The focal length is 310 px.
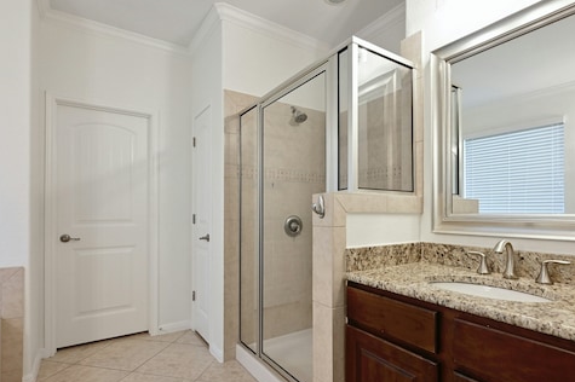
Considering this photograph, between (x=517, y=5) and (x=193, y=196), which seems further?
(x=193, y=196)

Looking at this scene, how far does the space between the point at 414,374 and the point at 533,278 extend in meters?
0.60

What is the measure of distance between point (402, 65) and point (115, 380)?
8.61 ft

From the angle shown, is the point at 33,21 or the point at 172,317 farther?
the point at 172,317

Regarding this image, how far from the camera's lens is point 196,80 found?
115 inches

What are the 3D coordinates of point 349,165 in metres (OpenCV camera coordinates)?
(0.29, -0.12, 1.43)

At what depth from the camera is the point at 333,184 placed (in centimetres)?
152

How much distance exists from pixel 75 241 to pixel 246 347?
5.41 feet

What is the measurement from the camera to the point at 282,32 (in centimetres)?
268

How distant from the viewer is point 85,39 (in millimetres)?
2637

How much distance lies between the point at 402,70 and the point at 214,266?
186cm

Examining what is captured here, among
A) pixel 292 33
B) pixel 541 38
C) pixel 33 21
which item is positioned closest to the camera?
pixel 541 38

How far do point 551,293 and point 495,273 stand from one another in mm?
277

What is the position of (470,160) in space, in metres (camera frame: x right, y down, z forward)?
(0.85, -0.14, 1.44)

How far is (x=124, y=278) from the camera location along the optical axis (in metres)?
2.70

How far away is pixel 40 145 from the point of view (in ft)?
7.87

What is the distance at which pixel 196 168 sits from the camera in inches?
115

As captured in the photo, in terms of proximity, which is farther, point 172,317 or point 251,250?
point 172,317

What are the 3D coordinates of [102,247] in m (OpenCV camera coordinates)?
(-1.59, 0.49, 2.64)

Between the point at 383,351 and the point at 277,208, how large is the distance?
4.47ft

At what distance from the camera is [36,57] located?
2.27m

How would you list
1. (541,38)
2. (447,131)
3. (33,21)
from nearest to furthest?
1. (541,38)
2. (447,131)
3. (33,21)

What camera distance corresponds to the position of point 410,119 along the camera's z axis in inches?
65.0
